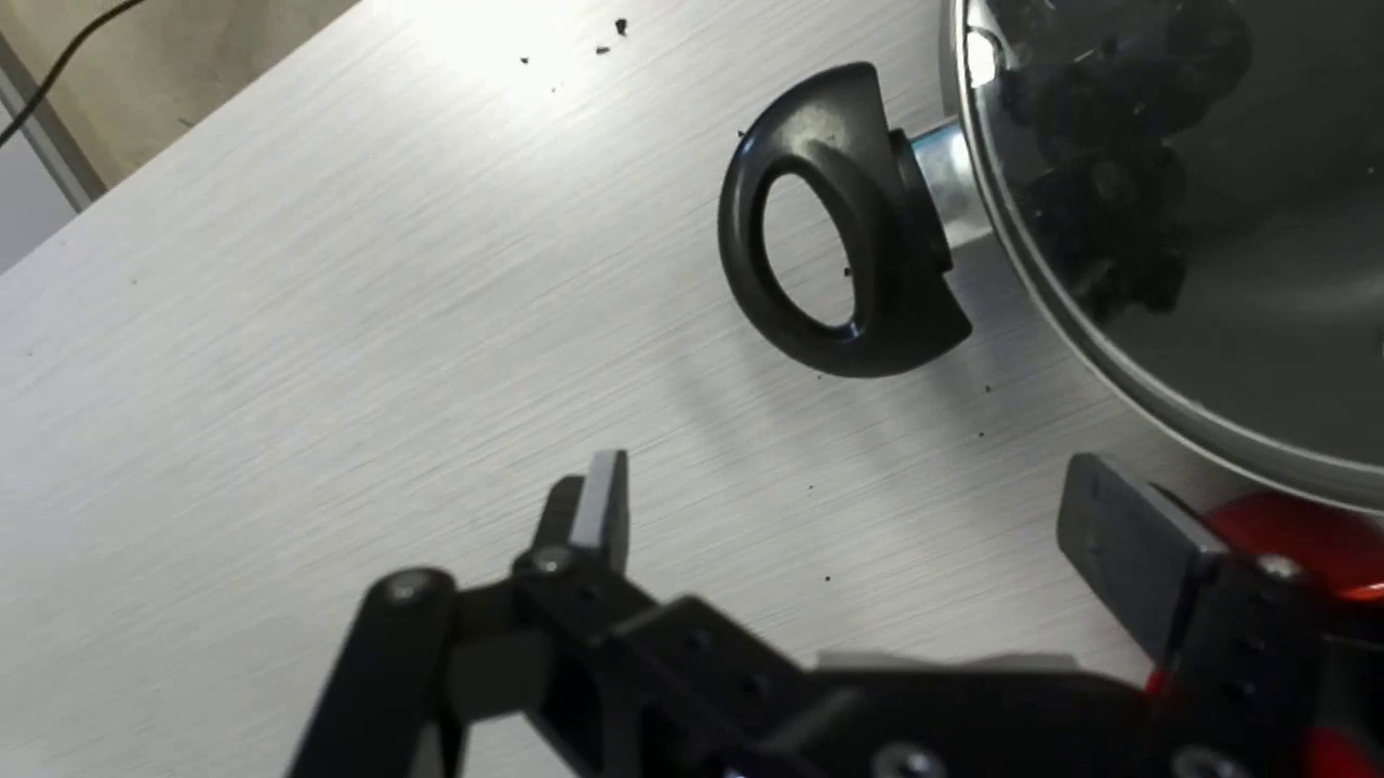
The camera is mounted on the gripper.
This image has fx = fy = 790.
Input: To move the pot at (1155, 147) toward the frame edge it is already nearest, should the wrist yaw right or left?
Output: left
Input: If the camera panned left, would the pot at (1155, 147)'s distance from the centre of the view grow?
Output: yes
